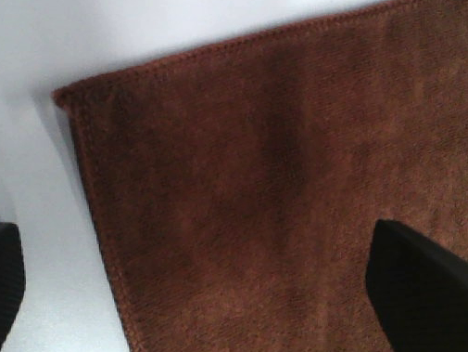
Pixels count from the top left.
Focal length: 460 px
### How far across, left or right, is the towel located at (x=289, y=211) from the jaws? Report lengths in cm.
right: 3.3 cm

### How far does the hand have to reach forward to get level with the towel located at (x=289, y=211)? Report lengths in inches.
1.5 in

